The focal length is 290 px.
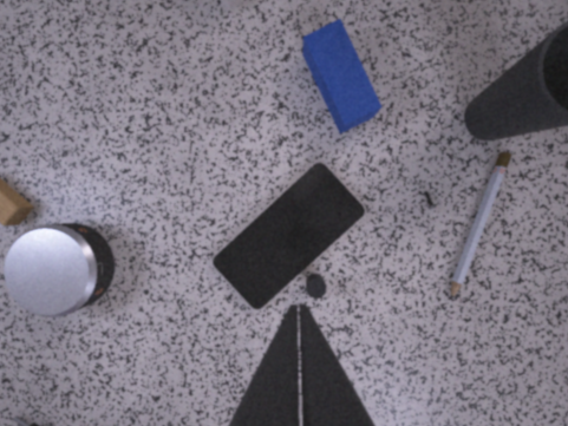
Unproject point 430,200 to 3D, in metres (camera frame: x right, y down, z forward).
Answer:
(0.141, -0.012, 0.273)

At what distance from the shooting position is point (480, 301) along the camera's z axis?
0.28 m

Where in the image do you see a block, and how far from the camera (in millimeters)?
(340,76), 250 millimeters

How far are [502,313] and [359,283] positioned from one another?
0.468 ft

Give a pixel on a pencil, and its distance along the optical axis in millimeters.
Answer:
(480, 221), 267 millimeters

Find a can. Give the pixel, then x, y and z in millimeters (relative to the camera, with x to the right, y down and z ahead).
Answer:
(59, 268), at (-199, 49, 259)

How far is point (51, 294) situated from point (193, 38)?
27.3 cm

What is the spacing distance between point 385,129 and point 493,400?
0.947ft

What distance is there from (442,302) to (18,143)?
45.3 centimetres

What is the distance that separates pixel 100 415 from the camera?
0.30m

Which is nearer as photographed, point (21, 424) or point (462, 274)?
point (462, 274)

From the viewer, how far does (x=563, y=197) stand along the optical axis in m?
0.27

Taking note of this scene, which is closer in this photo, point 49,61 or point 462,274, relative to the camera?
point 462,274

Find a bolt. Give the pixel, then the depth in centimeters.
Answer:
(429, 200), 27.3 centimeters

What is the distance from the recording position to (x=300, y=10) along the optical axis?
11.08 inches

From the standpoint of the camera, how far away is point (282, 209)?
0.28 meters

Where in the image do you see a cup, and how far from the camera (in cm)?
(528, 92), 18.9 cm

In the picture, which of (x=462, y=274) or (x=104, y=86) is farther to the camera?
(x=104, y=86)

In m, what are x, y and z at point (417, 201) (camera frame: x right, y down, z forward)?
(0.131, -0.011, 0.278)

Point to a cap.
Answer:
(315, 286)

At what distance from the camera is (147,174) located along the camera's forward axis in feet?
0.95

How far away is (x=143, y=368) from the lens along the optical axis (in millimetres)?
293

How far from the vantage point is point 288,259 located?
0.28 m
